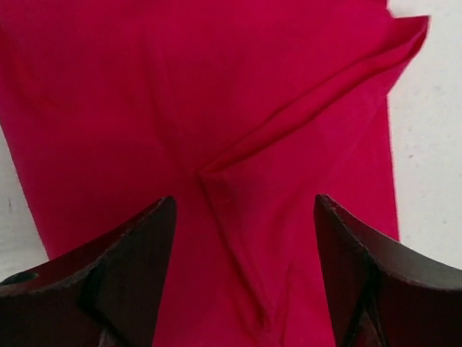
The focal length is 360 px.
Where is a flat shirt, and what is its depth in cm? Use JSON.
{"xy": [196, 56], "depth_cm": 17.2}
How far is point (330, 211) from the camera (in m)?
0.12
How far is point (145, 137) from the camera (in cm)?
16.7
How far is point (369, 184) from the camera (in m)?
0.23
